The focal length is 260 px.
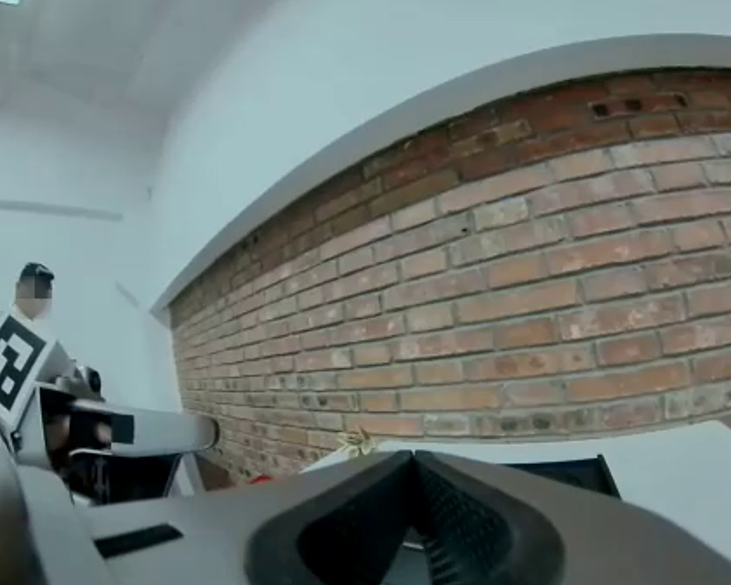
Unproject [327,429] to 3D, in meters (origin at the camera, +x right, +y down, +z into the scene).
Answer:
(-0.121, 0.386, 0.693)

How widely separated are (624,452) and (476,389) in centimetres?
28.9

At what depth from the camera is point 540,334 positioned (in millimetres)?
392

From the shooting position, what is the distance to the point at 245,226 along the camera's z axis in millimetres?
859

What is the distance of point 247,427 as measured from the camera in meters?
0.973

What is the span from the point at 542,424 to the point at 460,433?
168mm

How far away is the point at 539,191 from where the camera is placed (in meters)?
0.412

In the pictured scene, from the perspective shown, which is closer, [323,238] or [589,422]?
[589,422]

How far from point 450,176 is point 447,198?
2.07 inches

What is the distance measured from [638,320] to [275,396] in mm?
997

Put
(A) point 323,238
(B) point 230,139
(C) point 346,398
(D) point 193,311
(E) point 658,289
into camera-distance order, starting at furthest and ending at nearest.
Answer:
(D) point 193,311 → (B) point 230,139 → (A) point 323,238 → (C) point 346,398 → (E) point 658,289

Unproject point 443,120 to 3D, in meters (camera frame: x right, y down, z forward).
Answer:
(0.164, -0.405, 0.542)

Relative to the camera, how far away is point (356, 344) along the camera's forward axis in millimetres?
644

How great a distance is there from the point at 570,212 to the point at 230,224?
0.919 metres

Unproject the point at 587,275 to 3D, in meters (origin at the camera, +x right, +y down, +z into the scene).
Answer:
(0.376, -0.041, 0.350)

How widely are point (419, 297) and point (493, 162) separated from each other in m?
0.325

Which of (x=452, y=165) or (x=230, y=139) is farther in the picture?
(x=230, y=139)

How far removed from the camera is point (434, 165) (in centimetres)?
55.1

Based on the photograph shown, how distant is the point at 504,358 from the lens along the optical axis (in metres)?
0.428

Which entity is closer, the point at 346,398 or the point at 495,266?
the point at 495,266

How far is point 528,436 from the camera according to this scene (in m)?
0.379

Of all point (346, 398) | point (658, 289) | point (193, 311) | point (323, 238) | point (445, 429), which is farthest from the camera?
point (193, 311)

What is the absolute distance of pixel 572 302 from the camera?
363 millimetres
